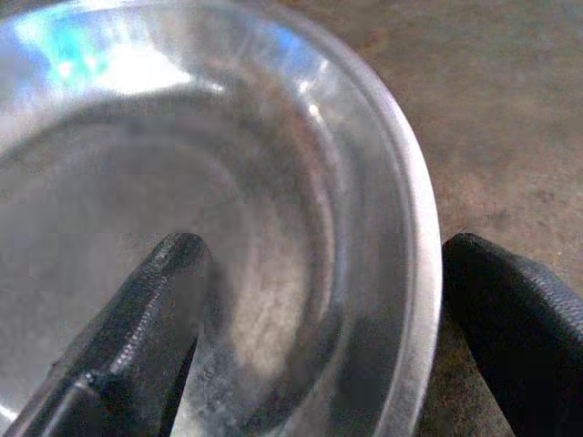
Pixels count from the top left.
The camera sees point (249, 360) at a depth of 0.097 m.
Of point (407, 381) and point (220, 181), nearest the camera position is point (407, 381).
The photo places the plate seen at (272, 183) at a depth of 0.123 m.
Between point (27, 112) and point (567, 231), the one lying at greater depth is point (27, 112).
